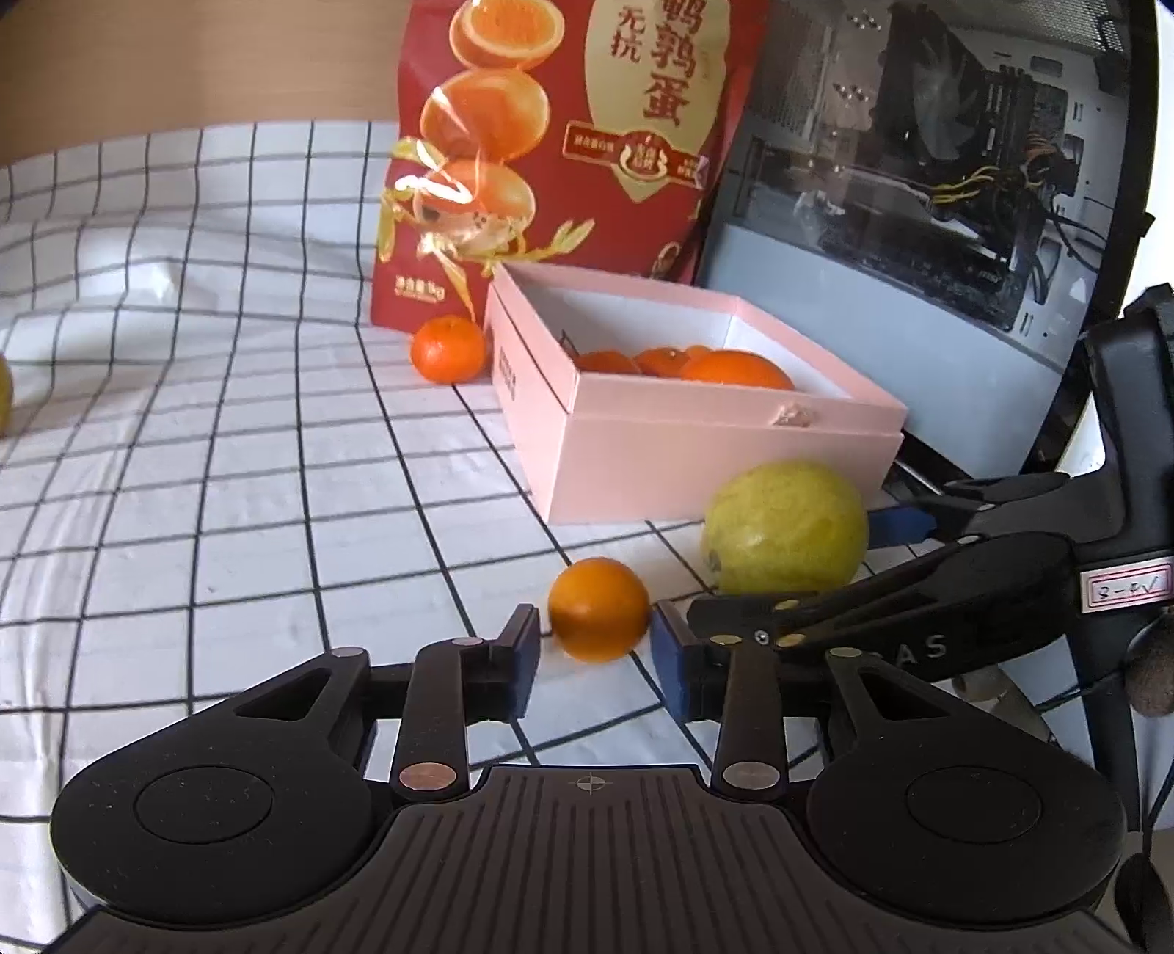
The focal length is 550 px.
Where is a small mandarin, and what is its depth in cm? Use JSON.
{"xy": [598, 609], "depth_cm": 14.3}
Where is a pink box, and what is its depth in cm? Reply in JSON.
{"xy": [704, 462], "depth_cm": 23.4}
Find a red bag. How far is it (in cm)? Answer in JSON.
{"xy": [558, 147], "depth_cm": 32.2}
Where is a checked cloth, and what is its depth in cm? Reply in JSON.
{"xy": [220, 477], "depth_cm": 20.6}
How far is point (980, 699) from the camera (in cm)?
17.8
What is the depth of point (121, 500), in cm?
17.5
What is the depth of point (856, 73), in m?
0.283
